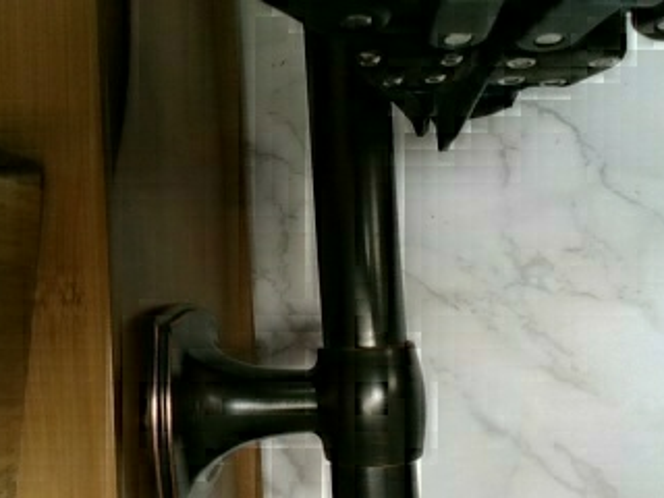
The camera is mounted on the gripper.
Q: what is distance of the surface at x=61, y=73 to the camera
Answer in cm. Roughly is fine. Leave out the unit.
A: 12
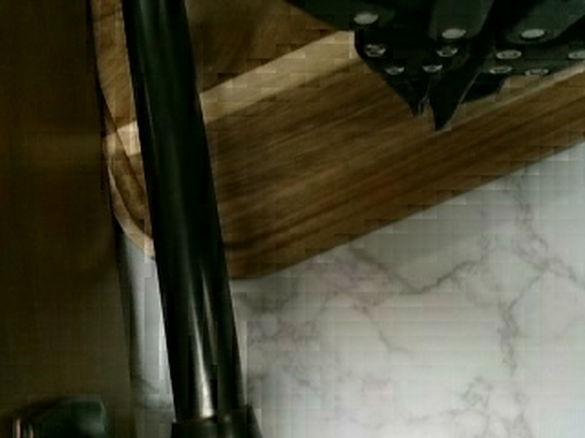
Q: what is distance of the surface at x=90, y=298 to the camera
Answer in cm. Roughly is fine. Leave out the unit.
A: 22
